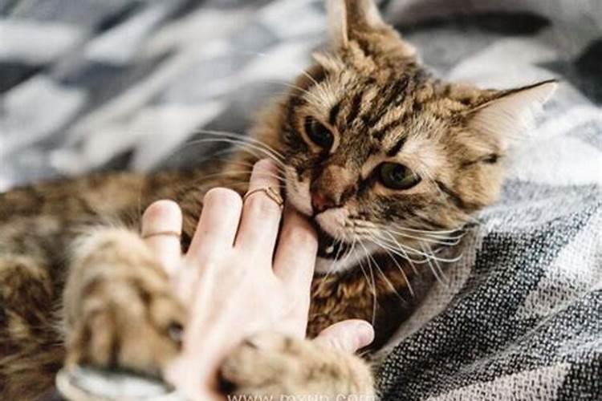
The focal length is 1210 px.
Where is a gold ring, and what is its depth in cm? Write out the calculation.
Location: (269, 193)
Edges: (246, 192), (282, 197)
Size in the image = √((282 - 246)² + (197 - 192)²) = 36 px
Physical size ≈ 1.8 cm
Distance from the camera = focal length × physical size / size in the image = 1210 × 1.8 / 36 = 60.5 cm
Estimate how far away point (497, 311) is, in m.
0.57
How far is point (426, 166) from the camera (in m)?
0.61
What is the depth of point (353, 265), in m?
0.63
